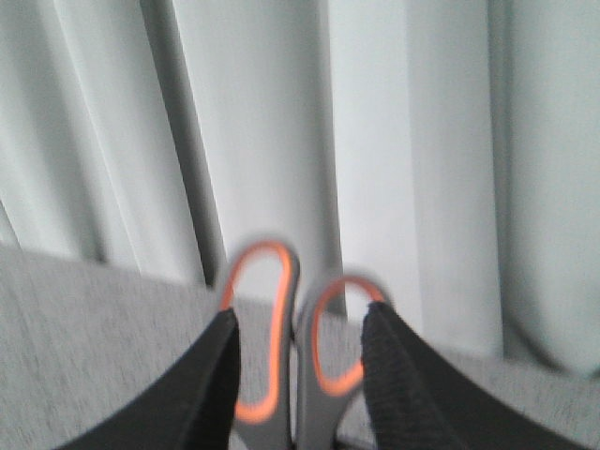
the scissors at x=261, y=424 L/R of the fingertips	left
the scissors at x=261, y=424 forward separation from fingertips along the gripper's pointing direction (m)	0.038
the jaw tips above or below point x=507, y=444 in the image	above
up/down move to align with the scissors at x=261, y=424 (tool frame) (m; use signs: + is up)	-0.065
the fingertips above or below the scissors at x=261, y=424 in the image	above
